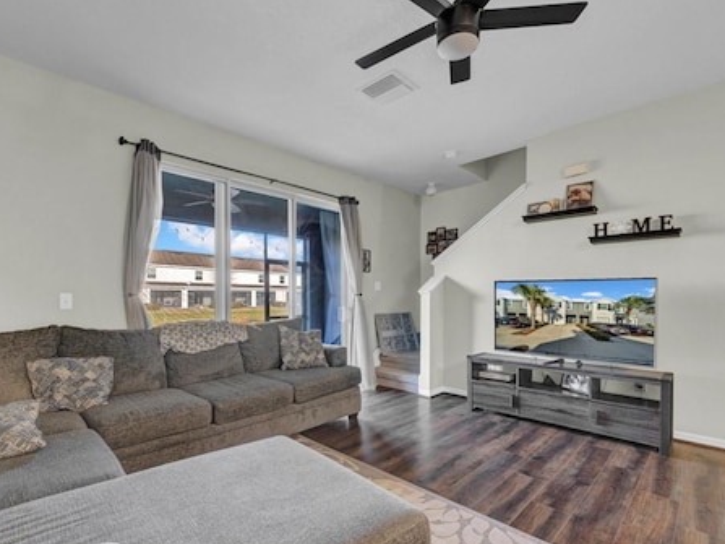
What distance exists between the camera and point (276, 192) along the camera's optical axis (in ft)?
13.4

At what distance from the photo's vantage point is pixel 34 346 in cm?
221

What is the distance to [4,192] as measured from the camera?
2325 mm

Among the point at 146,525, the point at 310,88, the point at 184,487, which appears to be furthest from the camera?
the point at 310,88

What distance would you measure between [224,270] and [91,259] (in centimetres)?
113

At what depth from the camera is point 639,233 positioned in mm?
3436

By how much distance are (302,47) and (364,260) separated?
9.29 feet

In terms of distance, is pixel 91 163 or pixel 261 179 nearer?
pixel 91 163

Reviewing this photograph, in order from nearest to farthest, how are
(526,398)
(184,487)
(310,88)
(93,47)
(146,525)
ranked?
(146,525) < (184,487) < (93,47) < (310,88) < (526,398)

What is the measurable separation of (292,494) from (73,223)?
8.48 feet

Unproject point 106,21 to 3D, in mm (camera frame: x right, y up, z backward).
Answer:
(-1468, 1410, -2150)

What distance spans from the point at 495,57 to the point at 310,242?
259 centimetres

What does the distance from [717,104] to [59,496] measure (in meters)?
4.69

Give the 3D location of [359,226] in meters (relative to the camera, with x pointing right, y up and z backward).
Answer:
(-0.08, 0.54, -4.84)

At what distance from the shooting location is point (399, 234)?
5.63m

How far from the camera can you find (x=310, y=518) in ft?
3.52

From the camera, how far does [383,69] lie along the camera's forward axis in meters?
2.79

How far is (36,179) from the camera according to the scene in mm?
2466

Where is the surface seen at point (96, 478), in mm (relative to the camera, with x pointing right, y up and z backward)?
(-1041, -804, -1336)

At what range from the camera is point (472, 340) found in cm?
441

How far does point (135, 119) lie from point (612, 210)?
411 cm

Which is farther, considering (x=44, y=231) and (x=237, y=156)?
(x=237, y=156)

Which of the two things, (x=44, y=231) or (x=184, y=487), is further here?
(x=44, y=231)
